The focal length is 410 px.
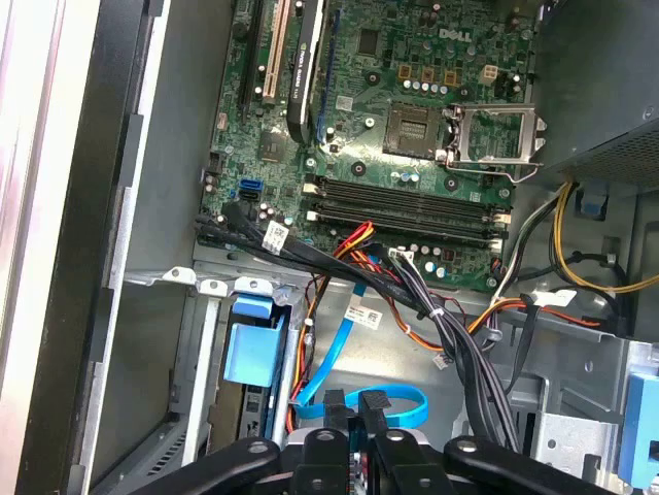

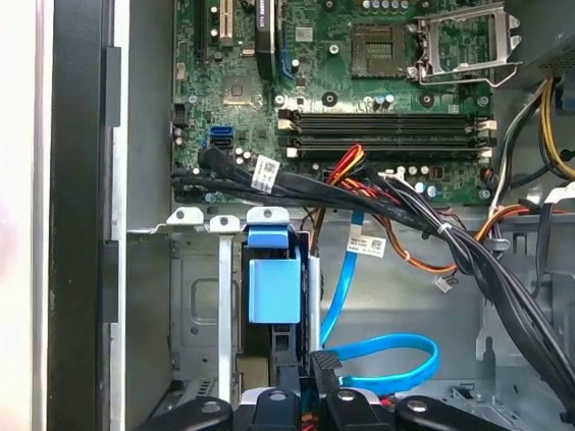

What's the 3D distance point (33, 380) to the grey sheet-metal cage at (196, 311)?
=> 5.7 inches
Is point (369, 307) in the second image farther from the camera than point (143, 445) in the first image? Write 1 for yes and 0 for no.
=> 1
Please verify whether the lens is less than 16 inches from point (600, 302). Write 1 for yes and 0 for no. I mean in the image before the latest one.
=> 1
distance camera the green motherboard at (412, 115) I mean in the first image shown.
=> 12.9 inches
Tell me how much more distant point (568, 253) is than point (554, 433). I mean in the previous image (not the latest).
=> 6.2 inches
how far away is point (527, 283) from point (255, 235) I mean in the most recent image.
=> 7.4 inches
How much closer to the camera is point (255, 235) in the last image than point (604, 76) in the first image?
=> 3.1 inches
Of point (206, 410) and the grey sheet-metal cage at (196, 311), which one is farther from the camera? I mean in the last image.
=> the grey sheet-metal cage at (196, 311)
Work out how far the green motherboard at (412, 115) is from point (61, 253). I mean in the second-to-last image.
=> 10.4 inches
